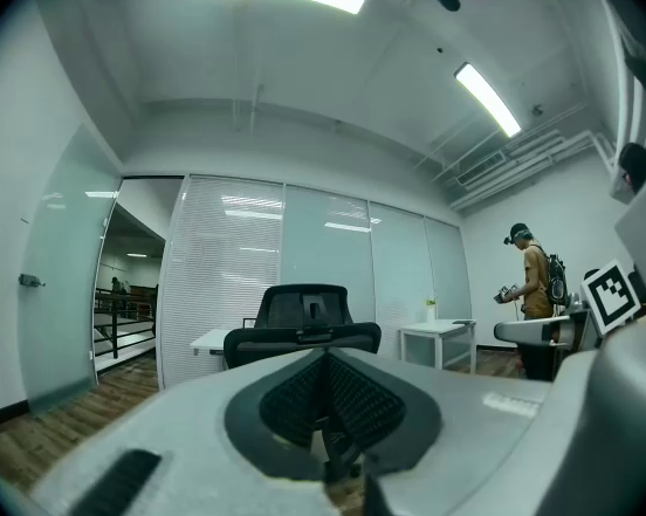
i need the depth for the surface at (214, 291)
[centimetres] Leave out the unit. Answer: 142.8
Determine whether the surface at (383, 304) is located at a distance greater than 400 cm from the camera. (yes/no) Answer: no
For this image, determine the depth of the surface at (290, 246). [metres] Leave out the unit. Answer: 1.757
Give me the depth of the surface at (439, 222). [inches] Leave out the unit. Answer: 105.9
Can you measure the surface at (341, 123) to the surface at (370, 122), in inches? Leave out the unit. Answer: 17.3
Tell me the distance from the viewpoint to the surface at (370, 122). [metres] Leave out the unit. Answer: 2.031
